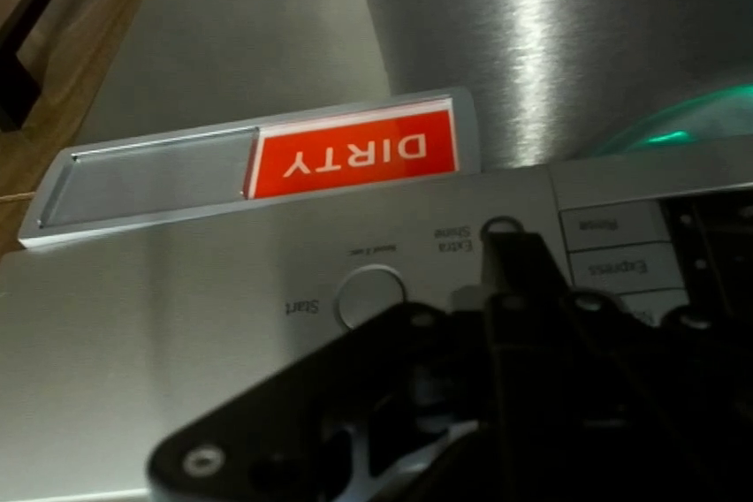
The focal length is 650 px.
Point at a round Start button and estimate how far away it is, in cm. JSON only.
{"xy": [370, 296], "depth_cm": 19.5}
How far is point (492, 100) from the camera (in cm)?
26.2
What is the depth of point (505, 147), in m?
0.24
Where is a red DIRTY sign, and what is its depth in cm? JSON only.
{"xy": [354, 151], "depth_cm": 24.5}
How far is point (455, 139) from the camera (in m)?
0.24
